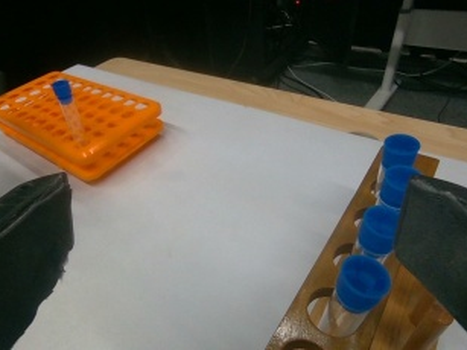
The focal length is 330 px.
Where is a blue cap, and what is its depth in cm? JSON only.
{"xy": [364, 282], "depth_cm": 11.7}
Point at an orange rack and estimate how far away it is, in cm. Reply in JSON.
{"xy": [122, 124], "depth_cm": 37.2}
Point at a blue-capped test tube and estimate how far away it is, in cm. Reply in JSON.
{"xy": [61, 87], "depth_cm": 30.1}
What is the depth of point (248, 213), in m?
0.310
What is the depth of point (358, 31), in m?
1.891
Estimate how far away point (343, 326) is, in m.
0.134
